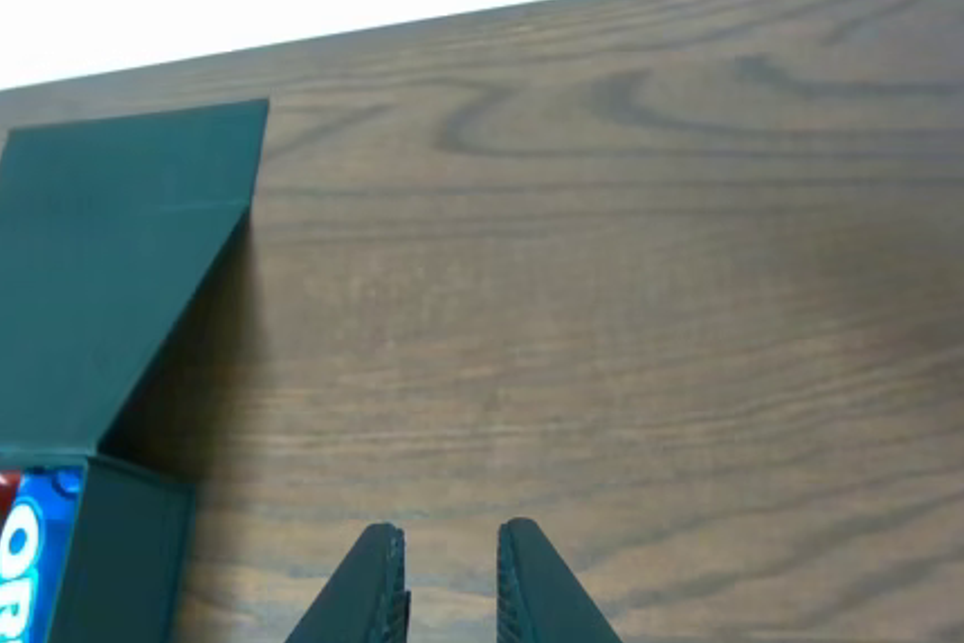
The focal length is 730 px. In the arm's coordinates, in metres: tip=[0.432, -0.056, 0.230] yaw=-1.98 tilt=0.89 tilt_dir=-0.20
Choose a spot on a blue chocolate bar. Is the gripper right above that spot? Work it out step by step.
Blue chocolate bar: at (10, 635)
Where the gripper would land: (579, 626)
Error right in the picture ≈ -0.215 m
Error up in the picture ≈ -0.006 m
Picture right, in the arm's axes = (cos(yaw), sin(yaw)) = (cos(-1.98), sin(-1.98)) = (-0.398, -0.917)
Picture up, in the arm's axes = (-sin(yaw), cos(yaw)) = (0.917, -0.398)
Move = error right × picture right + error up × picture up = -0.215 × (-0.398, -0.917) + (-0.006) × (0.917, -0.398) = (0.080, 0.200) m
New position = tip + move = (0.432, -0.056) + (0.080, 0.200) = (0.512, 0.144) m
Length of the move = √(0.080² + 0.200²) = 0.215 m
Lined up (within 0.02 m)? 0.215 ≥ 0.02, so no
